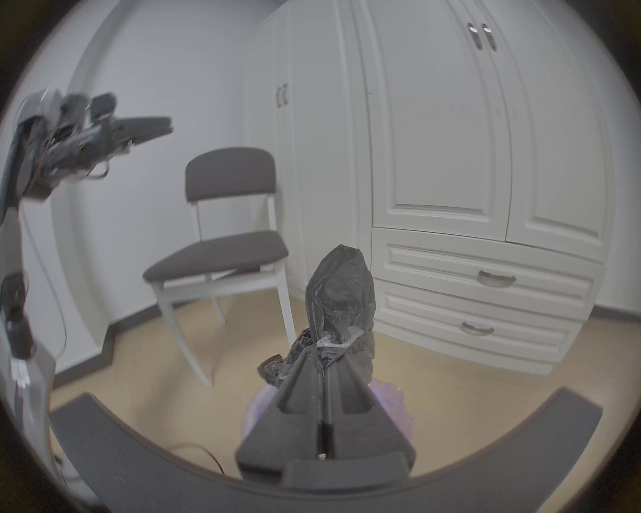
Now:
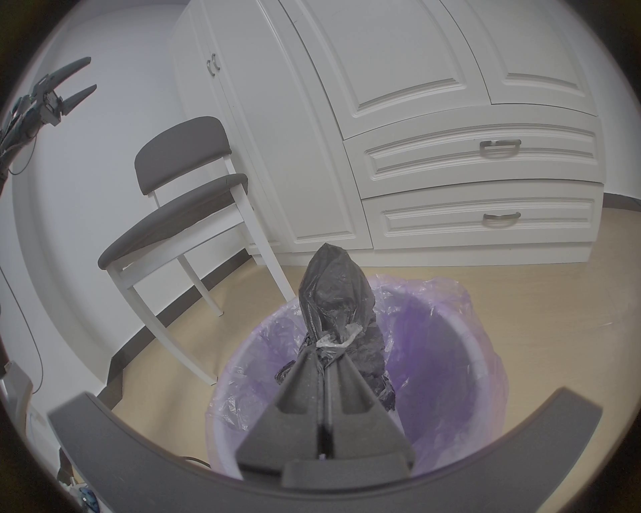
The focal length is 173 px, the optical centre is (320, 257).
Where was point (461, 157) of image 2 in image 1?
[460, 276]
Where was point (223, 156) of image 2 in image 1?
[268, 194]
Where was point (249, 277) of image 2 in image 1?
[256, 293]
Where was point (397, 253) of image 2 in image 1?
[386, 325]
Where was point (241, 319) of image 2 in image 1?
[242, 334]
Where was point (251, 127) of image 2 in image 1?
[299, 175]
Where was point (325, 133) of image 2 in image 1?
[360, 214]
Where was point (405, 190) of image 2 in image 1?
[407, 285]
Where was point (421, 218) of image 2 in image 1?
[413, 308]
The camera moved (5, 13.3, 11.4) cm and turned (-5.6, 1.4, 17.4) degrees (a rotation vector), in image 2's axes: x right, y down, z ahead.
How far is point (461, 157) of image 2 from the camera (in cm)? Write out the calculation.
Same point in image 1: (460, 276)
Lens distortion: too large to triangulate
Depth by eye ≈ 30.9 cm
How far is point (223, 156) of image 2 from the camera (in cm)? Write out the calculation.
Same point in image 1: (268, 194)
Lens distortion: too large to triangulate
Depth by eye ≈ 54.9 cm
